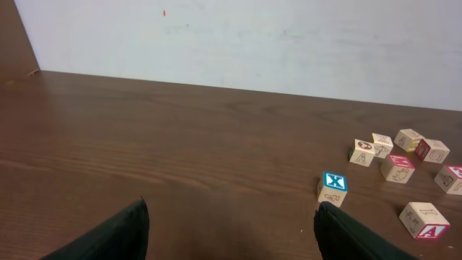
To center the football block at (x=426, y=223) on the gripper's axis, what sideways and vertical motion is required (inches)? -> 8.5 right and 5.3 down
How far forward, along the gripper's axis, is the football block at (x=426, y=223) from the tips of the jaws (inches)? -> 4.6
